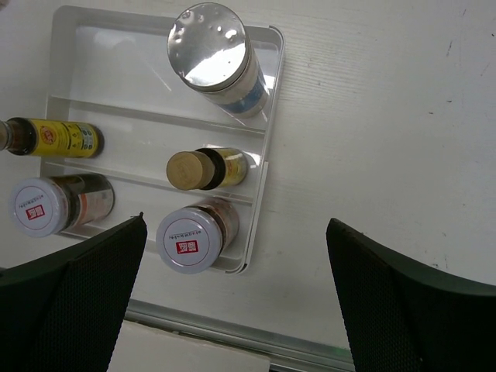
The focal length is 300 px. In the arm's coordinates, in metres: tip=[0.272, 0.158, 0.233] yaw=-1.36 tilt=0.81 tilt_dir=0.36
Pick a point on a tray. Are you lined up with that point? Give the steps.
Tray: pixel (114, 81)
Going straight down, the gripper lands at: (271, 187)
Error right in the picture ~ -0.196 m
Error up in the picture ~ 0.129 m
Picture right, in the arm's axes = (cos(yaw), sin(yaw)) = (cos(-1.36), sin(-1.36)) = (0.209, -0.978)
Picture up, in the arm's axes = (-sin(yaw), cos(yaw)) = (0.978, 0.209)
Move = error right * picture right + error up * picture up = -0.196 * (0.209, -0.978) + 0.129 * (0.978, 0.209) = (0.085, 0.219) m
Target = tip + move = (0.272, 0.158) + (0.085, 0.219) = (0.357, 0.377) m
Distance to move = sqrt(0.085**2 + 0.219**2) = 0.235 m
Lined up (within 0.02 m)? 0.235 >= 0.02, so no
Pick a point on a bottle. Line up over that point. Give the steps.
Bottle: pixel (36, 137)
Going straight down, the gripper lands at: (271, 187)
Error right in the picture ~ -0.217 m
Error up in the picture ~ 0.053 m
Picture right, in the arm's axes = (cos(yaw), sin(yaw)) = (cos(-1.36), sin(-1.36)) = (0.209, -0.978)
Picture up, in the arm's axes = (-sin(yaw), cos(yaw)) = (0.978, 0.209)
Move = error right * picture right + error up * picture up = -0.217 * (0.209, -0.978) + 0.053 * (0.978, 0.209) = (0.006, 0.223) m
Target = tip + move = (0.272, 0.158) + (0.006, 0.223) = (0.278, 0.381) m
Distance to move = sqrt(0.006**2 + 0.223**2) = 0.223 m
Lined up before the move (within 0.02 m)? 0.223 >= 0.02, so no
